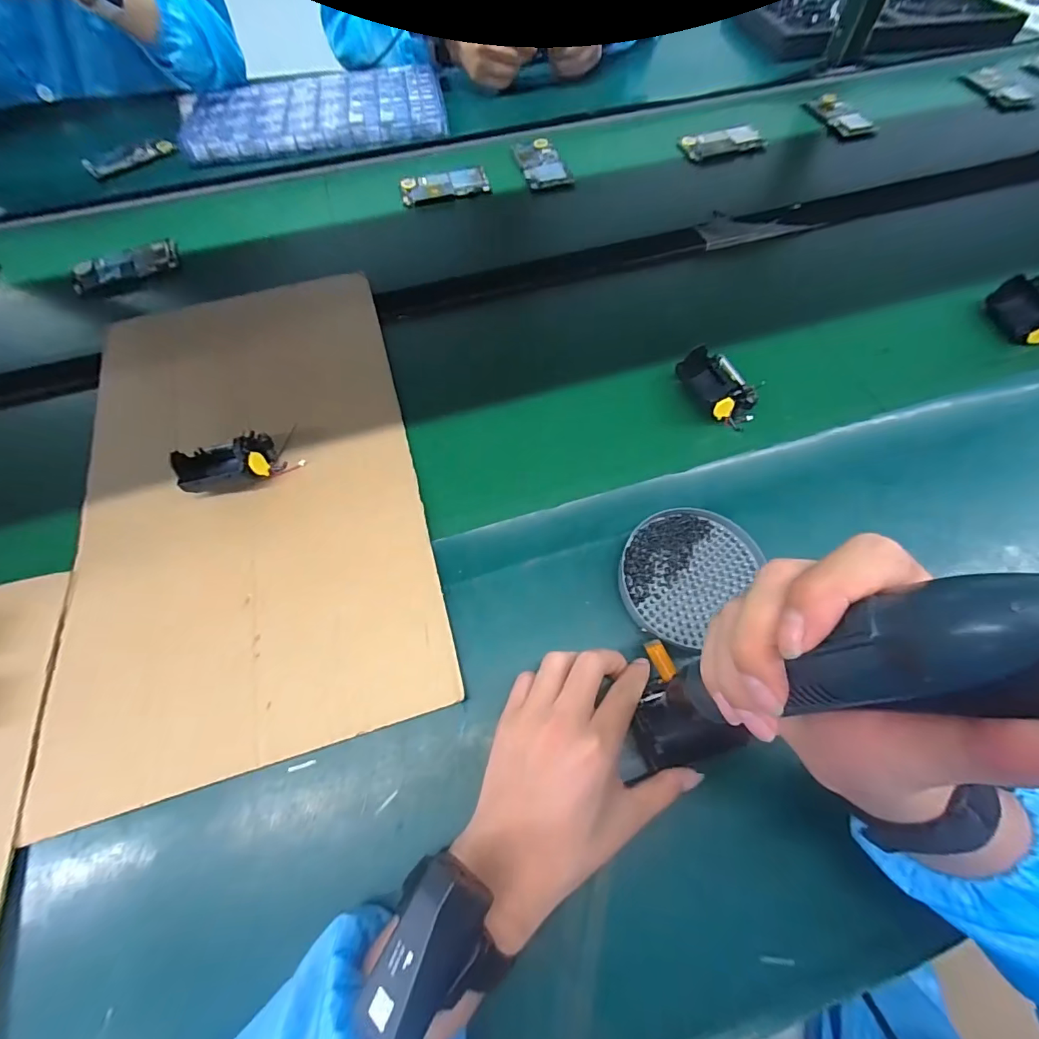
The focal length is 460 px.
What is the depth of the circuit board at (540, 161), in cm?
67.7
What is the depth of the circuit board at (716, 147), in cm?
70.1
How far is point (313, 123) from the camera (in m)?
0.717
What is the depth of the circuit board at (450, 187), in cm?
65.8
